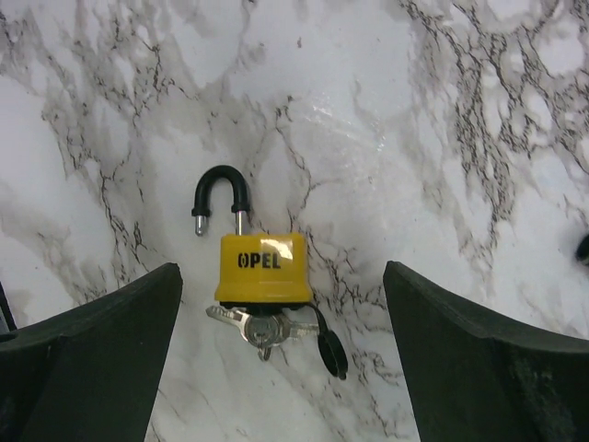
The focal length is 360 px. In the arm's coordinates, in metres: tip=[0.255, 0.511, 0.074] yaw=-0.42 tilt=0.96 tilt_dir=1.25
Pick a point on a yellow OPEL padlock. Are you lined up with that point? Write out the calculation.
Yellow OPEL padlock: at (262, 278)
Spot straight below the gripper: (293, 267)
Error right in the image ≈ -0.015 m
Error up in the image ≈ -0.004 m
Image right, in the arm's axes = (cos(yaw), sin(yaw)) = (cos(-0.42), sin(-0.42)) = (0.913, -0.408)
Image up, in the arm's axes = (-sin(yaw), cos(yaw)) = (0.408, 0.913)
Move = error right × image right + error up × image up = -0.015 × (0.913, -0.408) + (-0.004) × (0.408, 0.913) = (-0.015, 0.002) m
Target = tip + move = (0.255, 0.511) + (-0.015, 0.002) = (0.240, 0.513) m
Distance to move = √((-0.015)² + 0.002²) = 0.015 m
Lined up (within 0.02 m)? 0.015 < 0.02, so yes
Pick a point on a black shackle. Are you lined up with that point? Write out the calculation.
Black shackle: at (201, 211)
Spot straight below the gripper: (293, 267)
Error right in the image ≈ -0.056 m
Error up in the image ≈ 0.032 m
Image right, in the arm's axes = (cos(yaw), sin(yaw)) = (cos(-0.42), sin(-0.42)) = (0.913, -0.408)
Image up, in the arm's axes = (-sin(yaw), cos(yaw)) = (0.408, 0.913)
Move = error right × image right + error up × image up = -0.056 × (0.913, -0.408) + 0.032 × (0.408, 0.913) = (-0.038, 0.052) m
Target = tip + move = (0.255, 0.511) + (-0.038, 0.052) = (0.217, 0.563) m
Distance to move = √((-0.038)² + 0.052²) = 0.064 m
Lined up (within 0.02 m)? 0.064 ≥ 0.02, so no
